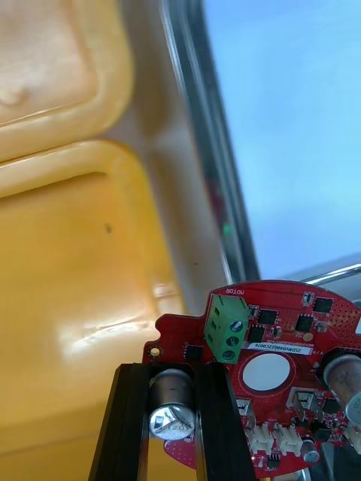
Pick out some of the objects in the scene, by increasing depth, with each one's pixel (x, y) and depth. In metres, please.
- yellow plastic tray: [66, 76], 0.181 m
- yellow plastic tray: [87, 274], 0.236 m

